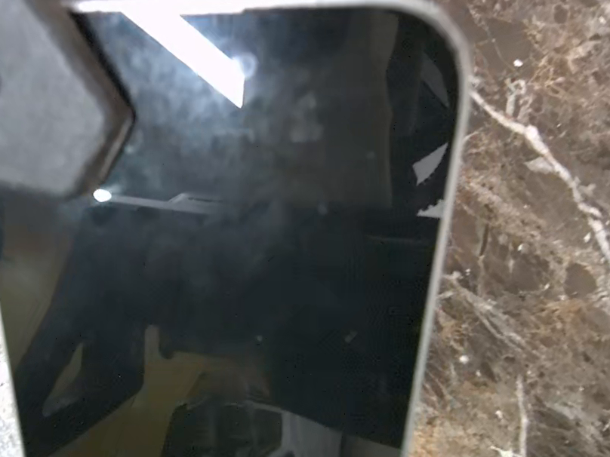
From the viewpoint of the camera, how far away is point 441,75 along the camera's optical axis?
68 millimetres

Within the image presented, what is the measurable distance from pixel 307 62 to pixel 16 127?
3.9 centimetres

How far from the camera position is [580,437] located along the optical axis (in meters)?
0.276

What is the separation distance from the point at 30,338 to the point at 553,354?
266mm

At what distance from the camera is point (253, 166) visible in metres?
0.071

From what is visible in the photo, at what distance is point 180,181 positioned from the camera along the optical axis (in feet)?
0.235

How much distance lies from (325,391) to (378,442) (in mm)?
13

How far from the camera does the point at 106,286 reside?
7.7 cm

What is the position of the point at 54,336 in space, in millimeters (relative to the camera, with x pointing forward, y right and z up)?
(79, -42, -17)

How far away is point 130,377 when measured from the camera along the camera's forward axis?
0.270ft

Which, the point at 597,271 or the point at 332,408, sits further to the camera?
the point at 597,271

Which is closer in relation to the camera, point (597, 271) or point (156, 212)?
point (156, 212)

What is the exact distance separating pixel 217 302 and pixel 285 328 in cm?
1.1

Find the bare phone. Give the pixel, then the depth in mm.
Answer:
(225, 268), 77 mm

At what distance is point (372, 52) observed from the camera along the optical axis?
0.067 meters

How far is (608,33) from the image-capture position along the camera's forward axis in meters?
0.322

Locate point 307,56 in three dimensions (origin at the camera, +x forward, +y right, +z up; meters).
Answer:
(0.067, 0.000, 0.020)
